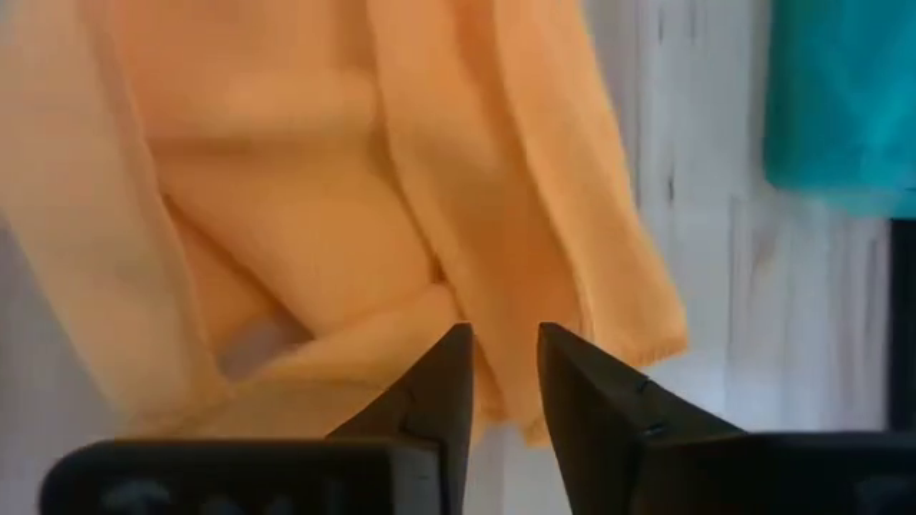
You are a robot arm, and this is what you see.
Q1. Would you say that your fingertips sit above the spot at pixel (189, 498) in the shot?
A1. yes

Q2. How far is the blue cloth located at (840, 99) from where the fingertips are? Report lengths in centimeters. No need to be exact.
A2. 25

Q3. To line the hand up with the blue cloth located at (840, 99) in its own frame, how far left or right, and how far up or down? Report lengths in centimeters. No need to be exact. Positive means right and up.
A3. 19, 5

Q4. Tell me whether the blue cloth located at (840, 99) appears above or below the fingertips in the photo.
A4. above

